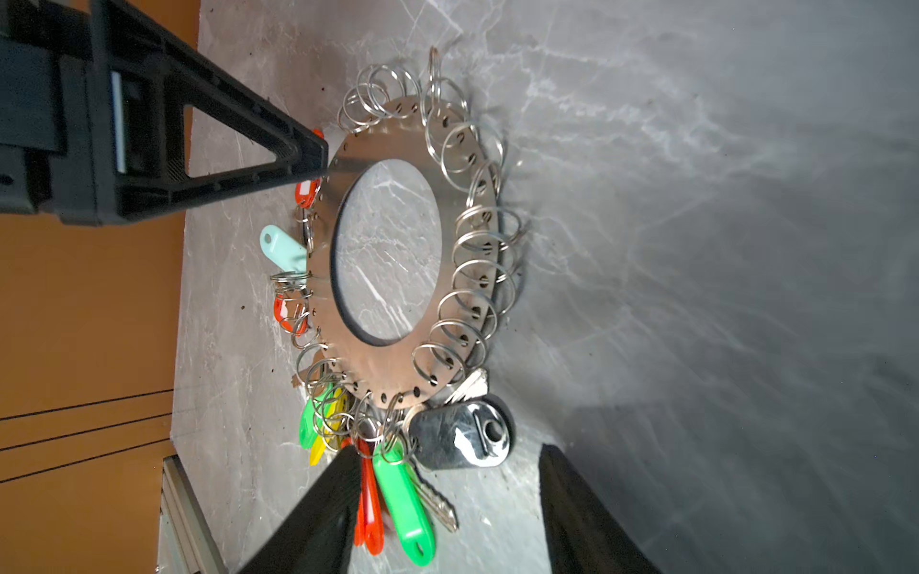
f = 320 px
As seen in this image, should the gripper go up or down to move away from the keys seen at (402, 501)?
up
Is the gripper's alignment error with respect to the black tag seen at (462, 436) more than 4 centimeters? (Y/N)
N
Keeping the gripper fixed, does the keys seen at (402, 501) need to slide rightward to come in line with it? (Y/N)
Y
